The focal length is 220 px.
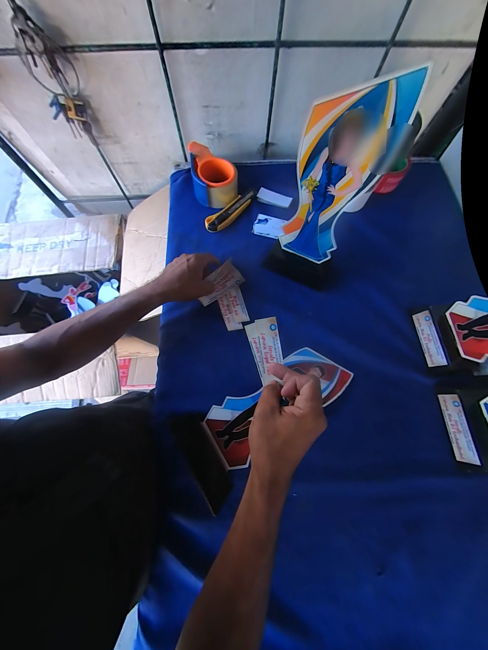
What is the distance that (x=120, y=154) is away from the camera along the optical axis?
1.833 feet

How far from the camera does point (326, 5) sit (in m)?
0.358

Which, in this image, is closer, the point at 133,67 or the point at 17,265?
the point at 133,67

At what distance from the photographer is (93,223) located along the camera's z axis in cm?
64.5

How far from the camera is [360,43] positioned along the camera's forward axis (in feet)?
1.300

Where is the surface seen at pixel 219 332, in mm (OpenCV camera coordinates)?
(-47, 14, 412)

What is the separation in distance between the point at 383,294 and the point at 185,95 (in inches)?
23.08

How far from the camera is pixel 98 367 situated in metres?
0.559

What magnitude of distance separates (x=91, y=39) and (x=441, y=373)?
859mm

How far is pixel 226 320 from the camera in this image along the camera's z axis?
42.1 centimetres

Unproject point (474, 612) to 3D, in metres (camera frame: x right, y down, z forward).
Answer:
(0.313, 0.391, 0.294)

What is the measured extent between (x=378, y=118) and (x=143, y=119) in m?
0.532

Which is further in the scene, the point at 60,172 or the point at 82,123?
the point at 60,172

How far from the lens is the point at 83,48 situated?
1.277 feet

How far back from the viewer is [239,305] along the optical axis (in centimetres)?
43.8

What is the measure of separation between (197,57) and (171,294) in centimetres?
45.6

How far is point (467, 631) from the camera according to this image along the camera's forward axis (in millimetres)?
288

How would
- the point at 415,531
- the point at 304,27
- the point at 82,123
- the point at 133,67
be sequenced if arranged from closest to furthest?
the point at 415,531, the point at 304,27, the point at 133,67, the point at 82,123

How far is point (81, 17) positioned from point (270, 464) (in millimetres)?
729

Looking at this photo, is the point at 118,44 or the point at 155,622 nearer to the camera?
the point at 155,622

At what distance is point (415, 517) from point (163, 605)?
15.11 inches

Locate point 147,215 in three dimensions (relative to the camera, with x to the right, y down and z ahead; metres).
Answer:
(-0.265, -0.302, 0.595)

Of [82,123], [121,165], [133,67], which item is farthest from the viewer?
[121,165]
